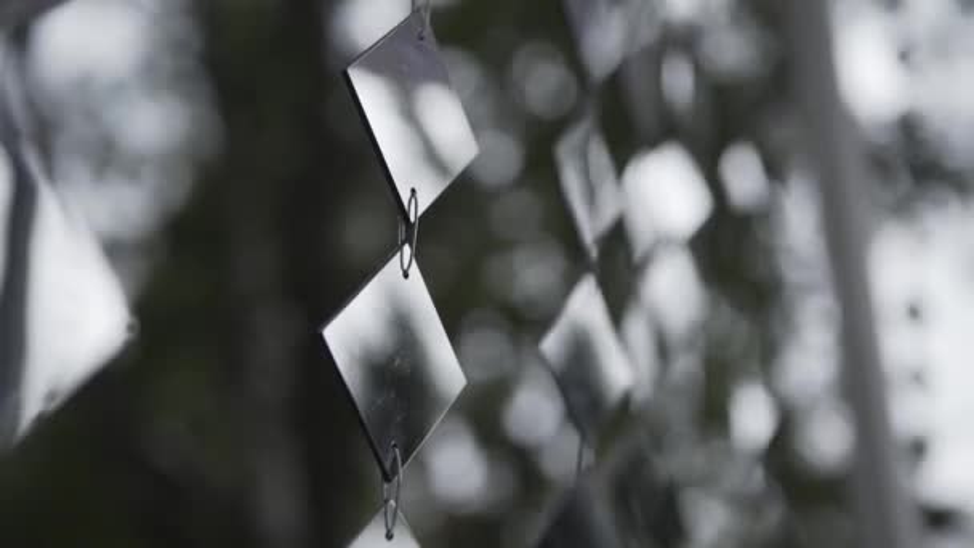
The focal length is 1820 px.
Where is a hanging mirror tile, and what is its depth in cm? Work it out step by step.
Location: (394, 361)
Edges: (383, 266), (407, 462)
Size in pixels = √((407 - 383)² + (462 - 266)²) = 197 px
Physical size ≈ 5.1 cm
Distance = focal length · physical size / size in pixels = 1820 · 5.1 / 197 = 47.1 cm
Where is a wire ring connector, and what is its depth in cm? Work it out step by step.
Location: (409, 233)
Edges: (406, 278), (414, 188)
Size in pixels = √((414 - 406)² + (278 - 188)²) = 90 px
Physical size ≈ 2.4 cm
Distance = focal length · physical size / size in pixels = 1820 · 2.4 / 90 = 48.5 cm
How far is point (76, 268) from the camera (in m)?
0.488
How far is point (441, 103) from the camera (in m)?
0.511
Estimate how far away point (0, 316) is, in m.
0.480
